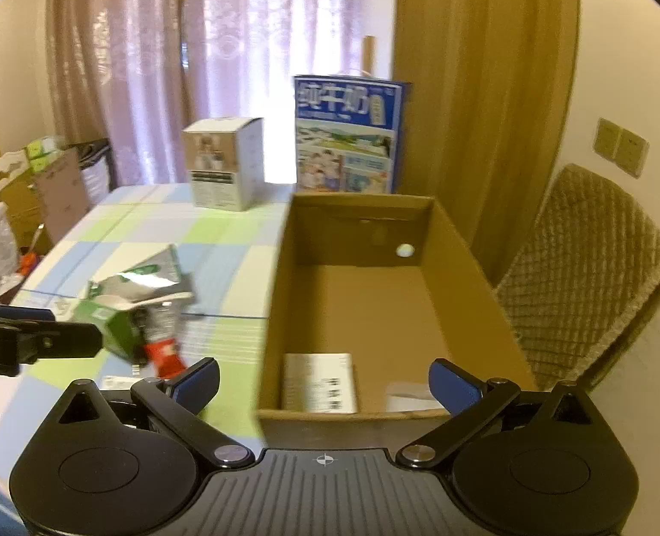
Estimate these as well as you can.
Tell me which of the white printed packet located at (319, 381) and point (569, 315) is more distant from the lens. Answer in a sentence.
Depth comparison of the white printed packet located at (319, 381) and point (569, 315): the farther is point (569, 315).

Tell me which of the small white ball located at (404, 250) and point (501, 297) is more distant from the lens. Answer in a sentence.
Depth comparison of the small white ball located at (404, 250) and point (501, 297): the farther is point (501, 297).

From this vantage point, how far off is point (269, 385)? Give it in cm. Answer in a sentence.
The distance from the camera to point (269, 385) is 23.8 cm.

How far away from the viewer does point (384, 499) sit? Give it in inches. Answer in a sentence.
The z-distance from the camera to point (384, 499) is 1.7 in.

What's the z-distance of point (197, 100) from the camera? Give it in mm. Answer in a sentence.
Point (197, 100) has a depth from the camera of 1288 mm.

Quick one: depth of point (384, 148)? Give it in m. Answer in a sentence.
From the viewpoint of this photo, point (384, 148) is 0.565 m away.

